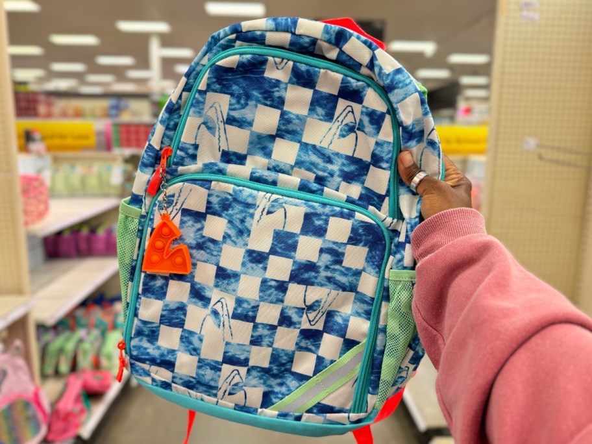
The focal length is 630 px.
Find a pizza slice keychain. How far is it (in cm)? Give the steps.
Position in the image: (165, 236)
Opposite edges: (163, 149), (168, 272)
Apparent span = sqrt((168 - 163)^2 + (272 - 149)^2) = 123 px
Real span ≈ 13.6 cm
Distance = focal length * real span / apparent span = 630 * 13.6 / 123 = 69.7 cm
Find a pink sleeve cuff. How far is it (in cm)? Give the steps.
Position in the image: (445, 230)
Opposite edges: (411, 245), (481, 214)
Apparent span = sqrt((481 - 411)^2 + (245 - 214)^2) = 77 px
Real span ≈ 7.4 cm
Distance = focal length * real span / apparent span = 630 * 7.4 / 77 = 60.5 cm
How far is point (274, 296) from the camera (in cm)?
69.9
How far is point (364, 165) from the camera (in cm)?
67.8
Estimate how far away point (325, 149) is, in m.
0.679
